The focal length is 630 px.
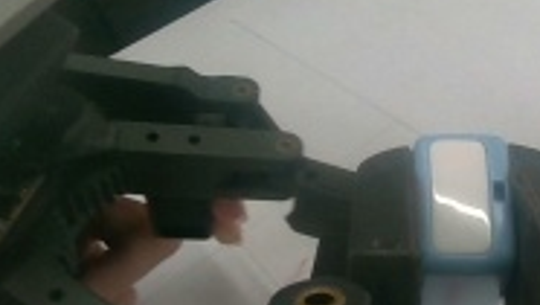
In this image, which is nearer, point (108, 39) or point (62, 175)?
point (62, 175)

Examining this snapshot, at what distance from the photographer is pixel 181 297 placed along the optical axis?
10.57 inches

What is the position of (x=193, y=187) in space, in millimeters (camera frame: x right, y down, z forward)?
(-19, 9, 172)

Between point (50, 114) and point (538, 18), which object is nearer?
point (50, 114)

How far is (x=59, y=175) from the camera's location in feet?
0.521

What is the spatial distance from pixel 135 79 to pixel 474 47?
0.658 feet

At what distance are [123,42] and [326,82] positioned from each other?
36.65 inches

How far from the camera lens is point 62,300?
13.7 cm

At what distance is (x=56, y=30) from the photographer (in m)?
0.162

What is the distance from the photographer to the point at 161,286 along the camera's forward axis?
0.278 metres

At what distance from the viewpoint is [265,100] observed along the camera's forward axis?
359 millimetres

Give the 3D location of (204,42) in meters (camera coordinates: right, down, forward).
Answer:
(-0.041, -0.074, 0.443)

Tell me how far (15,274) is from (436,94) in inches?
8.39

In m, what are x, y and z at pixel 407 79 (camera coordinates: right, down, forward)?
(0.071, -0.037, 0.319)

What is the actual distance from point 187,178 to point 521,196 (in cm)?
10.3

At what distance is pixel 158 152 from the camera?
0.163 meters

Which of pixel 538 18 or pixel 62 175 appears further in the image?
pixel 538 18

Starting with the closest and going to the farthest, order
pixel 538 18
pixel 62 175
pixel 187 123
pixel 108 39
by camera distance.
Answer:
pixel 62 175, pixel 187 123, pixel 538 18, pixel 108 39

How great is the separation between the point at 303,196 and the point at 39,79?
6.7 cm

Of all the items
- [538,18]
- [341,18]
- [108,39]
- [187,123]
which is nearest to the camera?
[187,123]

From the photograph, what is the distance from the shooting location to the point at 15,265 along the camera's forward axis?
14.3 cm

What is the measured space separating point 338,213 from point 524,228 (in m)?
0.087

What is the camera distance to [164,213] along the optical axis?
0.189 metres
